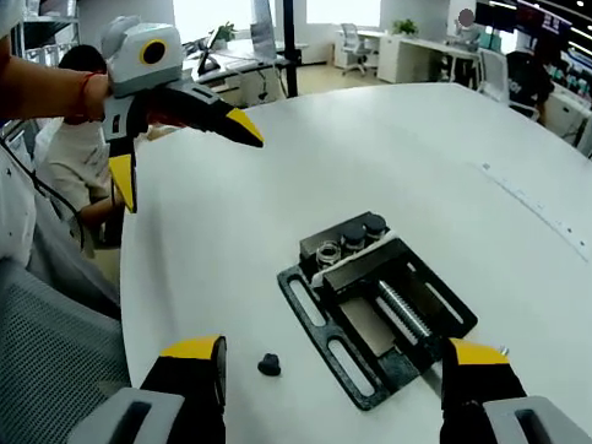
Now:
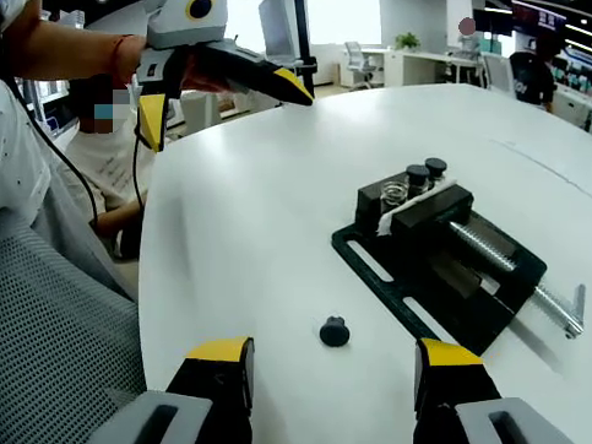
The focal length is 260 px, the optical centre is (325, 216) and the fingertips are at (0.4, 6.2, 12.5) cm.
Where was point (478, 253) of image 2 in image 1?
[398, 314]
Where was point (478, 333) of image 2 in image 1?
[386, 383]
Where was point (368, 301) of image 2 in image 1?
[301, 340]
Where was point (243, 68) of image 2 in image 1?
[198, 109]
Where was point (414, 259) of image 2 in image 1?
[340, 313]
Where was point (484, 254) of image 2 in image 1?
[403, 317]
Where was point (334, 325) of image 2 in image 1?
[268, 363]
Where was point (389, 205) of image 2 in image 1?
[323, 262]
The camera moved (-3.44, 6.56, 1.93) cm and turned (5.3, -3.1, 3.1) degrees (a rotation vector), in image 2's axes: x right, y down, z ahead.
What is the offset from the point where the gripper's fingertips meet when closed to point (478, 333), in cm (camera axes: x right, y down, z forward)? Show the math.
Same point in image 1: (386, 383)
Lens distortion: too large to triangulate
Estimated depth: about 13.1 cm
Right of the camera: about 9.6 cm
Down from the camera: about 7.3 cm
Offset = (right, down, depth) - fingertips = (9.6, 7.3, 13.1) - (0.4, 6.2, 12.5) = (9.2, 1.1, 0.6) cm
Would closing now pinch that exact spot? no
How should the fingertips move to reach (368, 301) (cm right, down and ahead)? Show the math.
Same point in image 1: (301, 340)
Lens distortion: too large to triangulate
Estimated depth: about 17.2 cm
Right of the camera: about 3.0 cm
Down from the camera: about 5.9 cm
Offset = (right, down, depth) - fingertips = (3.0, 5.9, 17.2) - (0.4, 6.2, 12.5) = (2.6, -0.3, 4.7) cm
Would closing now pinch that exact spot? no
